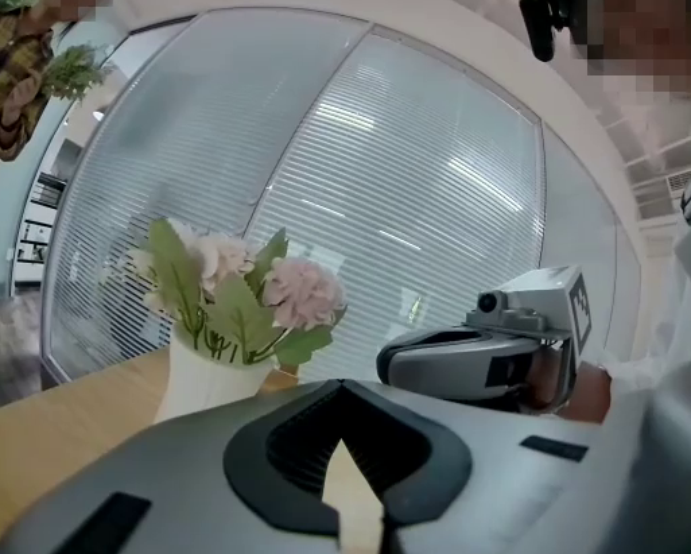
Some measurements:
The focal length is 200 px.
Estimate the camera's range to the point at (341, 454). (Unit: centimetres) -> 33.1 cm
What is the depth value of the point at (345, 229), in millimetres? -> 614 mm
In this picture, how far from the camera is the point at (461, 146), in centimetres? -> 67.9 cm
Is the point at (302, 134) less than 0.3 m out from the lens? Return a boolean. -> false
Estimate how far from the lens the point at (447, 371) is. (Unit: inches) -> 4.0 in
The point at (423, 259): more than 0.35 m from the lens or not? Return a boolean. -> true
